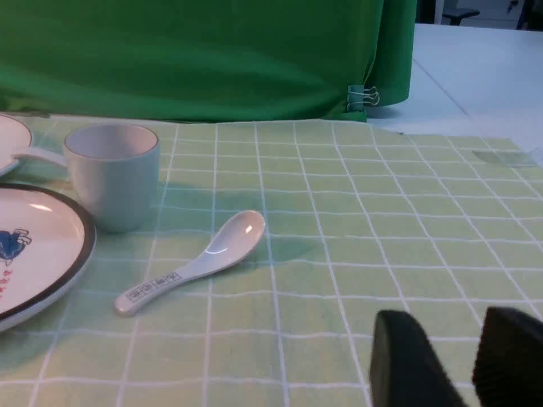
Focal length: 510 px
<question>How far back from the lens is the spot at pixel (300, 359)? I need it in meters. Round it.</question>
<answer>0.33</answer>
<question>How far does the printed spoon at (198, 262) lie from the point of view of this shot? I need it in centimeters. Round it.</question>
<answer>40</answer>
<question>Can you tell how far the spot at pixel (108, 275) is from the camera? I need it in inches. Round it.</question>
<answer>15</answer>
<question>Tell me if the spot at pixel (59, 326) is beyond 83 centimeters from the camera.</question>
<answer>No.</answer>
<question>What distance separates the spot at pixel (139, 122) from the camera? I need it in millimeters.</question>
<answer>634</answer>
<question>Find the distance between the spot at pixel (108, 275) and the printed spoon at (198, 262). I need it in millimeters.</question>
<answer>67</answer>
